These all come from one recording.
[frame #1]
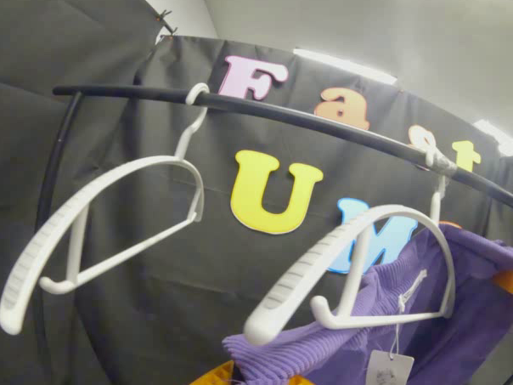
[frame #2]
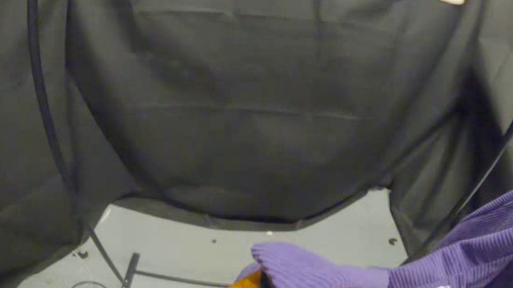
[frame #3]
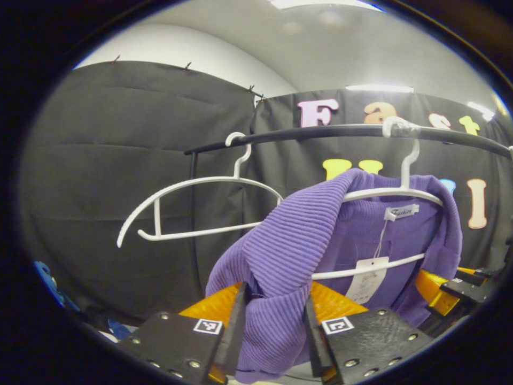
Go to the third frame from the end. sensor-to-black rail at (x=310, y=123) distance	27 cm
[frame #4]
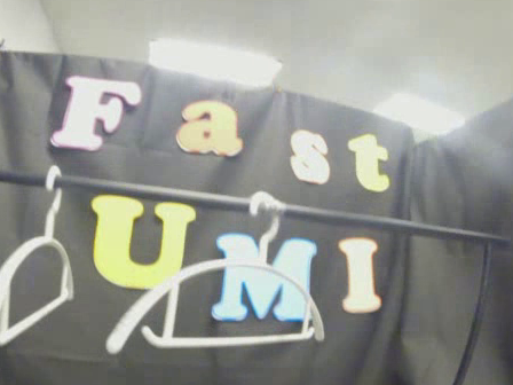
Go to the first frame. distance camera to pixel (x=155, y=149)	95 cm
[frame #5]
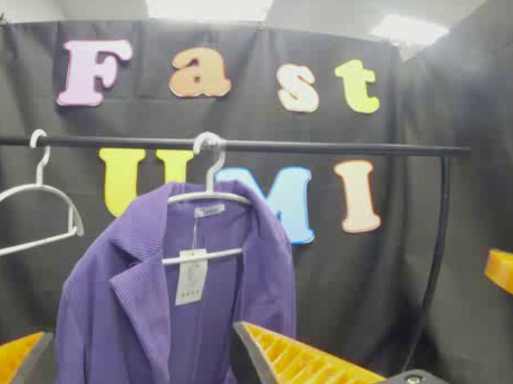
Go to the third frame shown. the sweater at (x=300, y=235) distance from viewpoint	10 cm
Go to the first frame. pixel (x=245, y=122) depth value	104 cm
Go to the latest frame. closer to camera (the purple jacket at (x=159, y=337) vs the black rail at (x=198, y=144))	the purple jacket
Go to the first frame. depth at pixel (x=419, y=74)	223 cm
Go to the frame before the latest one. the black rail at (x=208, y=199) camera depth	56 cm
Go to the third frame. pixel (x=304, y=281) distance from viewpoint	9 cm
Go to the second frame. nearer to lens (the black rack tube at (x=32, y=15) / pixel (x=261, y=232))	the black rack tube at (x=32, y=15)
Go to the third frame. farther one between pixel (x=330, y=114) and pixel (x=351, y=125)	pixel (x=330, y=114)
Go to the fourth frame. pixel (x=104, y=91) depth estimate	121 cm
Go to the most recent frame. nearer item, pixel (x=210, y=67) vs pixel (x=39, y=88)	pixel (x=39, y=88)
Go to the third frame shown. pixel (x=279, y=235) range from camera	11 cm
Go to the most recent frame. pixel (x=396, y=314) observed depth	142 cm
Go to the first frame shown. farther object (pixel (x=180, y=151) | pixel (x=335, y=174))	pixel (x=335, y=174)
